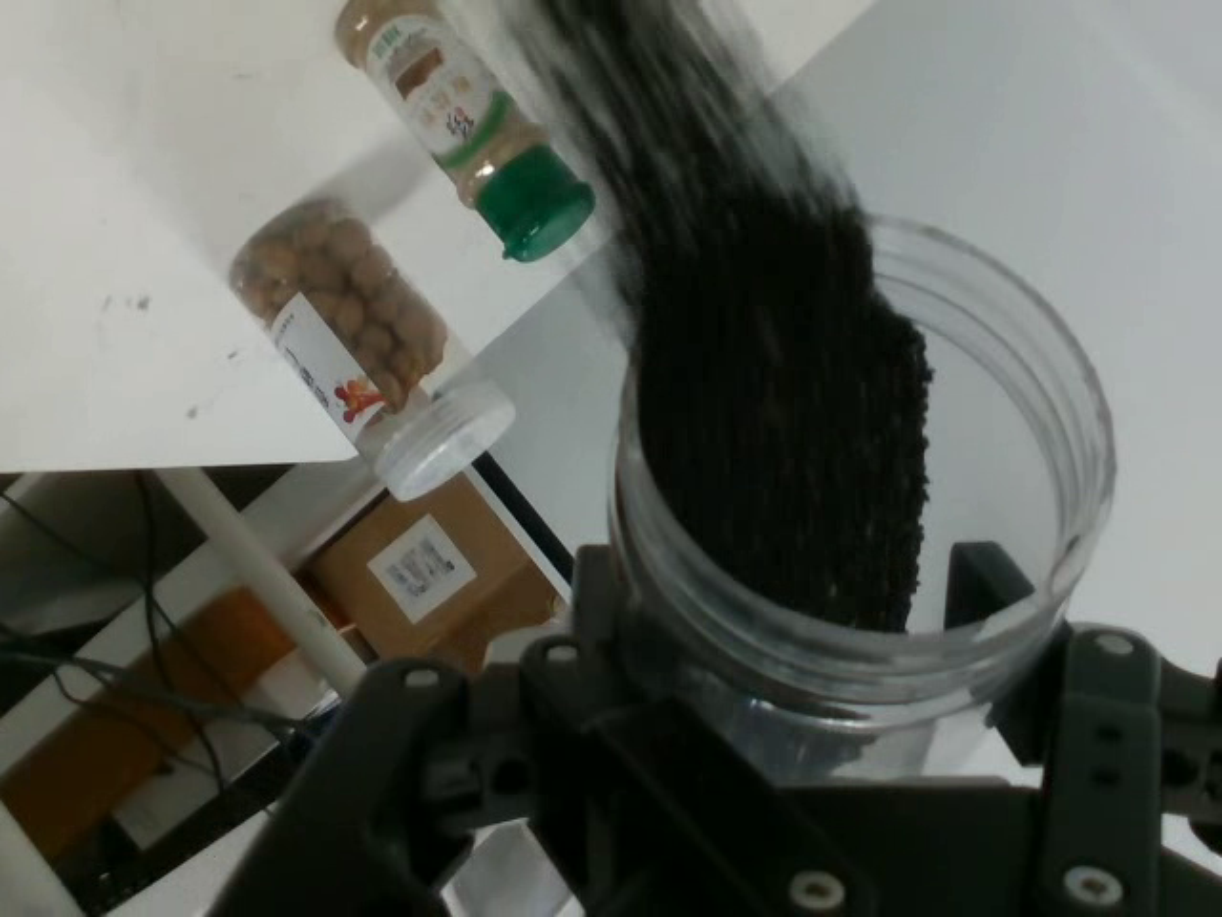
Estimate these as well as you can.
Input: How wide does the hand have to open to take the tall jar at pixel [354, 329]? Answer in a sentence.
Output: I'd estimate 60 mm.
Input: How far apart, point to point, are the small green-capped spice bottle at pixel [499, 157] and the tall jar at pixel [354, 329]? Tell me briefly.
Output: Somewhere around 123 mm.
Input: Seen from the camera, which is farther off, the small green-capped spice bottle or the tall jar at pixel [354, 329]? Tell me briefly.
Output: Looks like the tall jar.
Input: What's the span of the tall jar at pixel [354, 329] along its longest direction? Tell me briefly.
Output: Maybe 128 mm.
